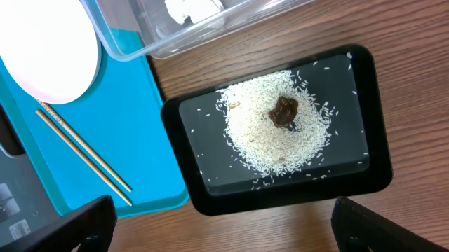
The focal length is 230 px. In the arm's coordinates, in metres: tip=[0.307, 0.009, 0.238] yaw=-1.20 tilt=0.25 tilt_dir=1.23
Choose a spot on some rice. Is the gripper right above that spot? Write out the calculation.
Rice: pixel (275, 148)
Going straight down, the gripper lands at: (255, 105)
Error right in the picture ≈ 0.031 m
Error up in the picture ≈ -0.061 m
Picture right, in the arm's axes = (cos(yaw), sin(yaw)) = (cos(-1.20), sin(-1.20)) = (0.362, -0.932)
Picture up, in the arm's axes = (-sin(yaw), cos(yaw)) = (0.932, 0.362)
Move = error right × picture right + error up × picture up = 0.031 × (0.362, -0.932) + (-0.061) × (0.932, 0.362) = (-0.046, -0.051) m
Target = tip + move = (0.307, 0.009) + (-0.046, -0.051) = (0.261, -0.042) m
Length of the move = √((-0.046)² + (-0.051)²) = 0.069 m
Lined up (within 0.02 m)? 0.069 ≥ 0.02, so no
